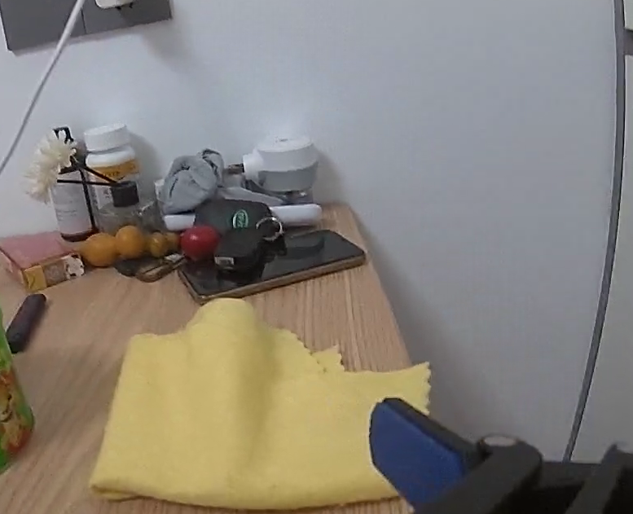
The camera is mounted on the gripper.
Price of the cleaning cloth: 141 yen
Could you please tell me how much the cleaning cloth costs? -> 141 yen
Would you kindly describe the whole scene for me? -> A folded yellow cloth lies near the front of a wooden surface, with a dark phone behind it. Further back, bottles, small round orange and red items, a grey cloth and other small objects are gathered against a pale wall. Part of a black and blue gripper shows at the lower right.
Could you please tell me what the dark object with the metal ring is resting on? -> On the phone
If you stretched a string from the yellow cloth at (252, 419) straight to point (274, 283), how long would it be? Measure in cm. Digits only. -> 16.6
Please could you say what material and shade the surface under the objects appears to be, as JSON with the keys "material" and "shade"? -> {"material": "wood", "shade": "light brown"}
